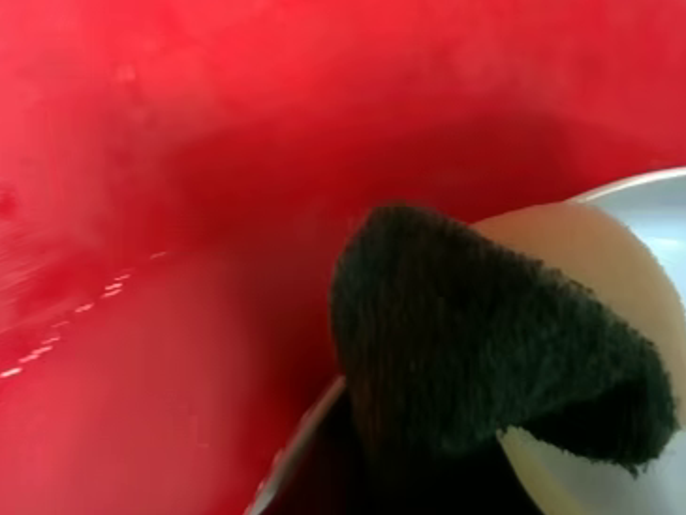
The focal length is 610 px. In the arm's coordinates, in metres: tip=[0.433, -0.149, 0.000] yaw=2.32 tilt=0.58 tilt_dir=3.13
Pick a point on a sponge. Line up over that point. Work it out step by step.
Sponge: at (508, 318)
Going straight down, the gripper lands at: (378, 381)
Gap right in the picture ≈ -0.002 m
Gap up in the picture ≈ 0.021 m
Picture right, in the arm's axes = (cos(yaw), sin(yaw)) = (cos(2.32), sin(2.32)) = (-0.681, 0.732)
Picture up, in the arm's axes = (-sin(yaw), cos(yaw)) = (-0.732, -0.681)
Move = gap right * picture right + gap up * picture up = -0.002 * (-0.681, 0.732) + 0.021 * (-0.732, -0.681) = (-0.014, -0.016) m
New position = tip + move = (0.433, -0.149) + (-0.014, -0.016) = (0.419, -0.165) m
Length of the move = sqrt((-0.014)^2 + (-0.016)^2) = 0.021 m
Lined up before moving (within 0.02 m)? 0.021 >= 0.02, so no
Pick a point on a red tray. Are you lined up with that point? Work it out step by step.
Red tray: at (249, 40)
Going straight down, the gripper lands at: (378, 381)
Gap right in the picture ≈ -0.023 m
Gap up in the picture ≈ 0.055 m
Picture right, in the arm's axes = (cos(yaw), sin(yaw)) = (cos(2.32), sin(2.32)) = (-0.681, 0.732)
Picture up, in the arm's axes = (-sin(yaw), cos(yaw)) = (-0.732, -0.681)
Move = gap right * picture right + gap up * picture up = -0.023 * (-0.681, 0.732) + 0.055 * (-0.732, -0.681) = (-0.025, -0.054) m
New position = tip + move = (0.433, -0.149) + (-0.025, -0.054) = (0.408, -0.203) m
Length of the move = sqrt((-0.025)^2 + (-0.054)^2) = 0.060 m
Lined up (within 0.02 m)? 0.060 >= 0.02, so no
